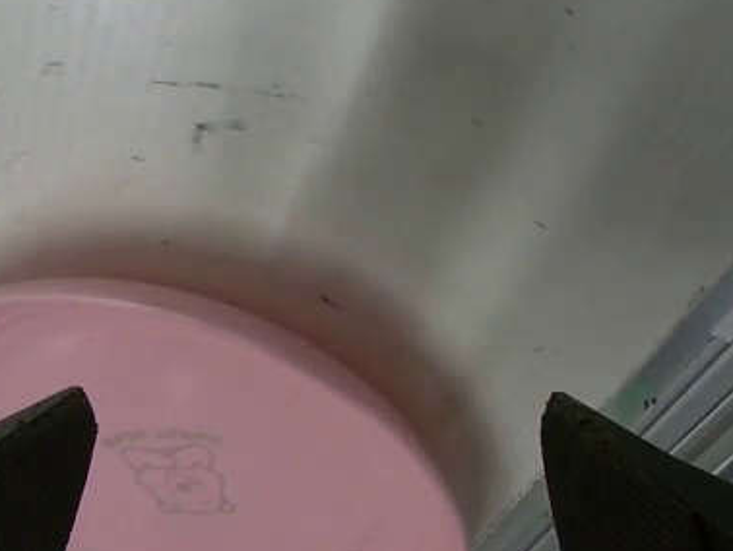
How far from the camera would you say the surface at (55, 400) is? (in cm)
About 13.2 cm from the camera.
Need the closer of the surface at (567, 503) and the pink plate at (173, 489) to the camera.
The surface at (567, 503), it seems.
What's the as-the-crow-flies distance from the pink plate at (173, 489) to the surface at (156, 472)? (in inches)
I'd say 0.4 in.
